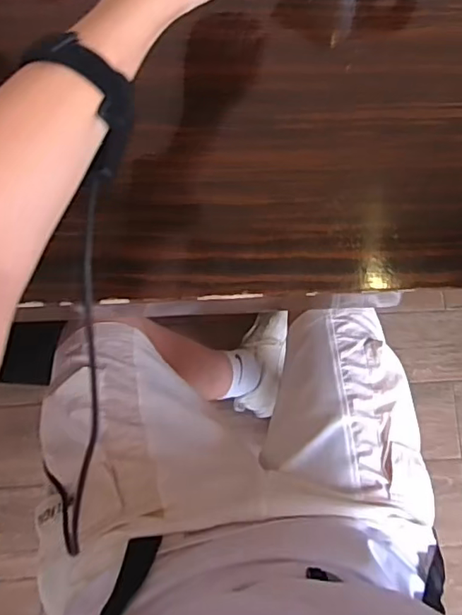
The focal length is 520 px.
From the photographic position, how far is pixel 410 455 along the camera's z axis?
636mm

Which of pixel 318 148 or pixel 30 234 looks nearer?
pixel 30 234

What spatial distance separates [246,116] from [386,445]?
39.5 centimetres

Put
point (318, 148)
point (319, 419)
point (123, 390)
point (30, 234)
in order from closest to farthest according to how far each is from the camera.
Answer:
point (30, 234) < point (318, 148) < point (319, 419) < point (123, 390)

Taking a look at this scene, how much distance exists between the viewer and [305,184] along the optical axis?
1.394 ft

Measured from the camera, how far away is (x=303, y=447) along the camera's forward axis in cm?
63.3

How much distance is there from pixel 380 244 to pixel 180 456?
0.365m

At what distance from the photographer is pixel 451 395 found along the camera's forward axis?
3.579ft

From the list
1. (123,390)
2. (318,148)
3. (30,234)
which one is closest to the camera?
(30,234)

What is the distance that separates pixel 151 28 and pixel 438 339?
37.56 inches

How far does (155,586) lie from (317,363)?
25.8cm

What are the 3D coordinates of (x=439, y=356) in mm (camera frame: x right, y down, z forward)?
(459, 101, 1099)

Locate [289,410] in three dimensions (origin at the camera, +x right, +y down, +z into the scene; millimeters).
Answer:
(80, 115, 665)

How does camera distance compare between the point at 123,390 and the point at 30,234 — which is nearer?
the point at 30,234

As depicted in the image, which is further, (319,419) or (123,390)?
(123,390)

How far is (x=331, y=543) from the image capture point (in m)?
0.551

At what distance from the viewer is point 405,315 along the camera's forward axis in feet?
3.718

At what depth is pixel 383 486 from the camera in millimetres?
592

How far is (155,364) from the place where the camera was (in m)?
0.733

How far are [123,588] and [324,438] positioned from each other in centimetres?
22.5

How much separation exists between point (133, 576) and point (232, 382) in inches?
18.55

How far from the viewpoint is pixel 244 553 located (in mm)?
559

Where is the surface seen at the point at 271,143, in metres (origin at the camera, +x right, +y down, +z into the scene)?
(0.038, -0.148, 0.445)
